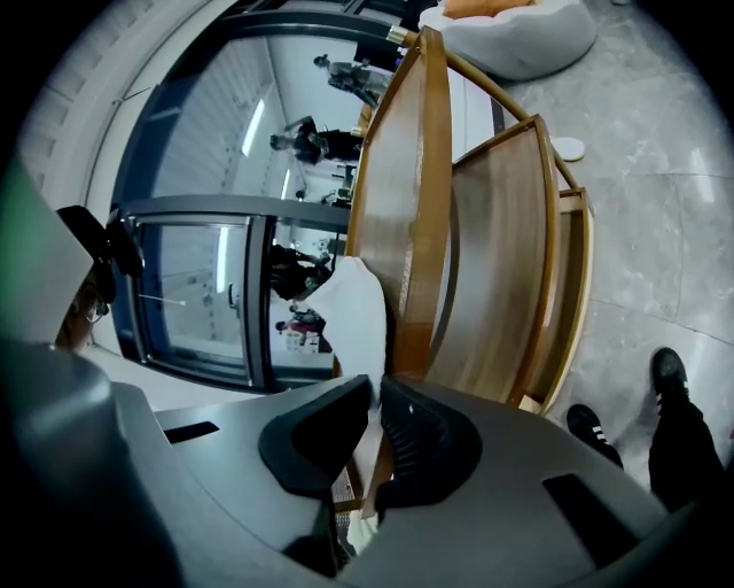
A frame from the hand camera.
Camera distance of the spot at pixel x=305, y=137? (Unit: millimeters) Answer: 1687
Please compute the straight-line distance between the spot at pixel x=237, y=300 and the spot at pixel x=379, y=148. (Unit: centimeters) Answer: 82.8
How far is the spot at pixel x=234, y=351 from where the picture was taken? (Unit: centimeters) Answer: 75.6
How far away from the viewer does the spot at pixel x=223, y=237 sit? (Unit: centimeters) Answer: 64.1
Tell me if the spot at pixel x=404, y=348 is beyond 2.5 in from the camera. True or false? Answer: True.
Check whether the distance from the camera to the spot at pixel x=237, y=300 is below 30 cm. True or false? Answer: False.
